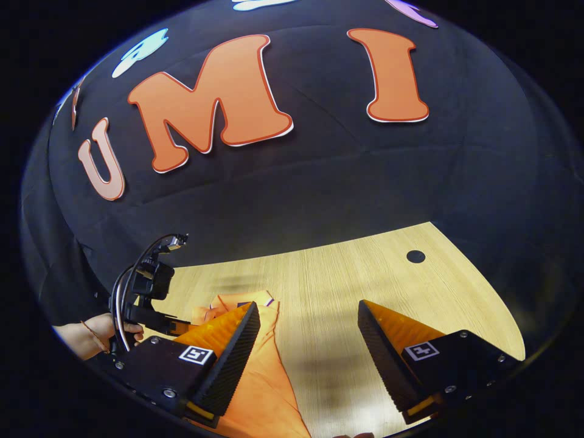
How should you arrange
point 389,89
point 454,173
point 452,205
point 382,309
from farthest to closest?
point 452,205 > point 454,173 > point 389,89 > point 382,309

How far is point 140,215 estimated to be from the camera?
49.4 cm

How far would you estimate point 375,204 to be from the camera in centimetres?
47.1

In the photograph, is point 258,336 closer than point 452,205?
Yes

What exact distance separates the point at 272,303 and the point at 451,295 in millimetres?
409

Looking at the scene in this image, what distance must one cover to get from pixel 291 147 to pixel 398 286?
1.354 feet

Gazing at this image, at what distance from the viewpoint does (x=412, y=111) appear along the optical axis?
0.297 meters

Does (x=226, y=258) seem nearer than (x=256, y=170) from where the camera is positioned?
No

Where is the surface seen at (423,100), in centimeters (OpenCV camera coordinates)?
(28.0, -29.8, 27.5)

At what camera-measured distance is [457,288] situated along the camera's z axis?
28.5 centimetres

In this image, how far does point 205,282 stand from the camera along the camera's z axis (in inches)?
21.64

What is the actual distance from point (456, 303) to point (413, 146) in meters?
0.403

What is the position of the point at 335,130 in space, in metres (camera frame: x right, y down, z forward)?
(0.085, -0.203, 0.350)

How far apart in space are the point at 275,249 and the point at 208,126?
1.385 feet

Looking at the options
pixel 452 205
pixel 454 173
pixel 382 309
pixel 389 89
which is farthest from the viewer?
pixel 452 205

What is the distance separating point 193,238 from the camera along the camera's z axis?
555 millimetres

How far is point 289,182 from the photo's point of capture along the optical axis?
0.436 metres

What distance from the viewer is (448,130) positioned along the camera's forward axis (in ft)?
1.020

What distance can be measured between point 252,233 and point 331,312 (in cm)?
31.8

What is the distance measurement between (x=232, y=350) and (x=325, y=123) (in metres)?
0.406

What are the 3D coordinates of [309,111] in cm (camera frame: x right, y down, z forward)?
(3.0, -23.8, 32.4)

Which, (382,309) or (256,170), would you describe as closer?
(382,309)

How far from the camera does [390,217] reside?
0.502 metres
